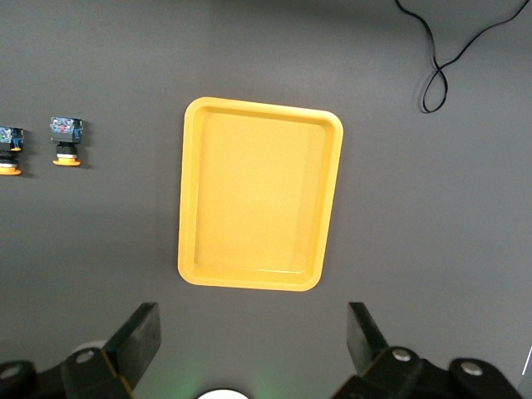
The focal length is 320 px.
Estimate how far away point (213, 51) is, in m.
0.53
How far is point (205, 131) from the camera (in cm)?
55.4
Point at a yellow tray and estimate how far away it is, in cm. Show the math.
Pixel: (261, 161)
Opposite edges: (245, 287), (266, 104)
Size in the image = sqrt((266 - 245)^2 + (287 - 104)^2) = 184 px
True size: about 33.2 cm
Distance from the camera = focal length * true size / size in the image = 320 * 33.2 / 184 = 57.7 cm
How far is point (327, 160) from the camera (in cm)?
56.9
